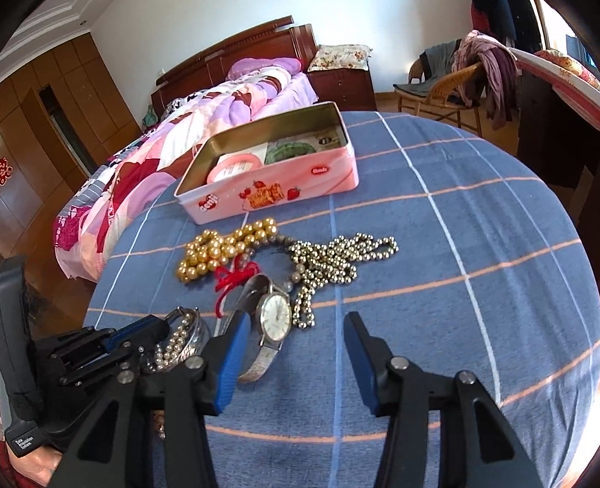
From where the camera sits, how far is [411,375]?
6.5 cm

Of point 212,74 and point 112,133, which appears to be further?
point 112,133

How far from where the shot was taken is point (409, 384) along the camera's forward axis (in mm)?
61

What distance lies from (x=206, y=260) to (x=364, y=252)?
13.3cm

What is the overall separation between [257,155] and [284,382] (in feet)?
0.973

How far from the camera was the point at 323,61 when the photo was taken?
1584 mm

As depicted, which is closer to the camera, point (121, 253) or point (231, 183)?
point (231, 183)

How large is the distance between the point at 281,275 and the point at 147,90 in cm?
355.1

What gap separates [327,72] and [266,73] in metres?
0.578

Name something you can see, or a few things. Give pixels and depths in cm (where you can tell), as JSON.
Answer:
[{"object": "watch", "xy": [275, 316], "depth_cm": 13.7}, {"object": "pink round box", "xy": [232, 166], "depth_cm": 32.4}, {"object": "green bangle", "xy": [291, 151]}]

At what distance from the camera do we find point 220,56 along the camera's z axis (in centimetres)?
176.8

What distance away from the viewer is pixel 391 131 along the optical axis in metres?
0.279

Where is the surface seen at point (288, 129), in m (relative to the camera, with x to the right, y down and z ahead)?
(-0.016, -0.169, 0.326)

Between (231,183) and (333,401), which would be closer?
(333,401)

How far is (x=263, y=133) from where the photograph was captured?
0.331 metres

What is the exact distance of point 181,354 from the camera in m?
0.155

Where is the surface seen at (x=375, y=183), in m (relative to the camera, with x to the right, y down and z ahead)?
(0.075, -0.060, 0.223)

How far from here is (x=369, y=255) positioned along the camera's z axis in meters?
0.170
